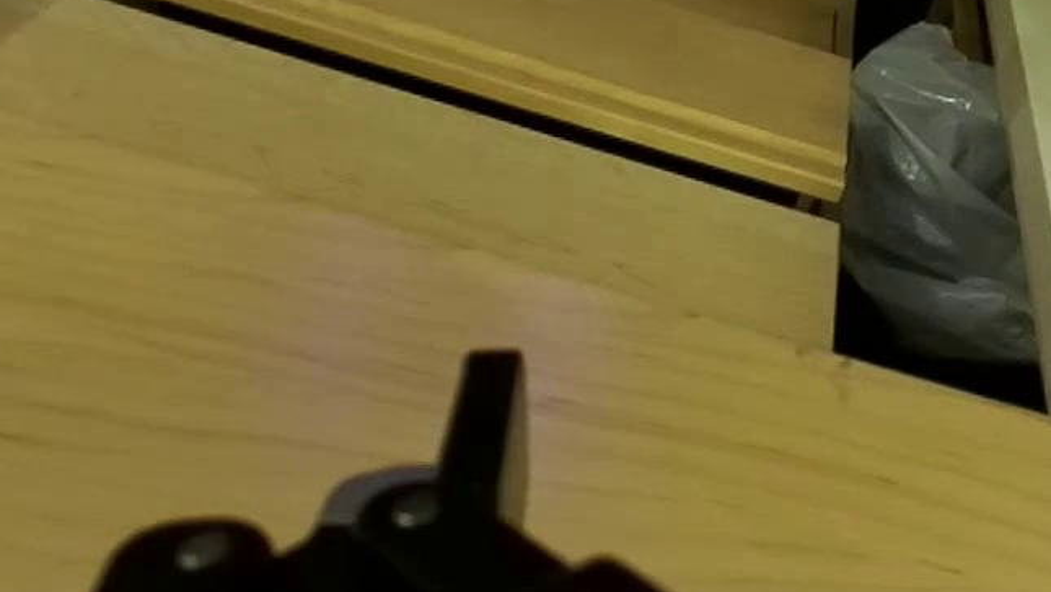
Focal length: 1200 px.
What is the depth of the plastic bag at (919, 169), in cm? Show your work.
True span ≈ 29.5 cm
Opposite edges: (899, 35), (947, 356)
Apparent span = sqrt((947 - 899)^2 + (356 - 35)^2) = 325 px
Depth = focal length * true span / apparent span = 1200 * 29.5 / 325 = 108.9 cm
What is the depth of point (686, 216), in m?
0.80
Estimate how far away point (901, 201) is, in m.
1.05
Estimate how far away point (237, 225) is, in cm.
25.3
